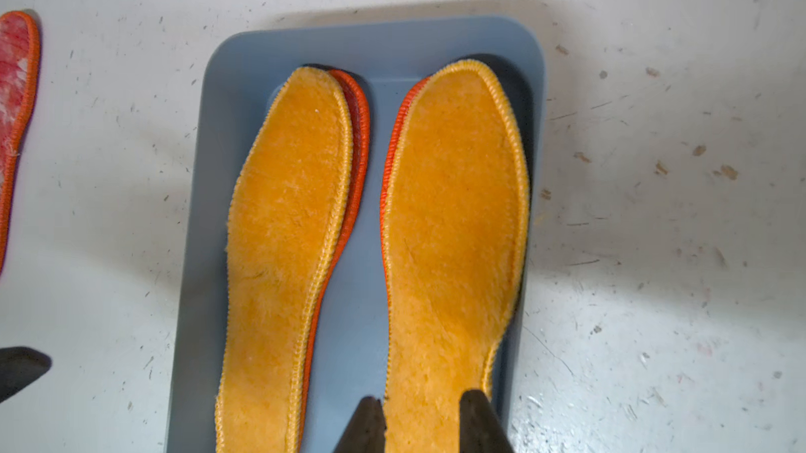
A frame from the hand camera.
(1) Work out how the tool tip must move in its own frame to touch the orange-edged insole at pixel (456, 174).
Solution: 0.7 inches to the right, 1.4 inches up, 3.6 inches forward
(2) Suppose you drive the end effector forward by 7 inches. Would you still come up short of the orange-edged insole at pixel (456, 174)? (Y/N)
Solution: N
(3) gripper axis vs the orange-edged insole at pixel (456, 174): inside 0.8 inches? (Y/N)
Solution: N
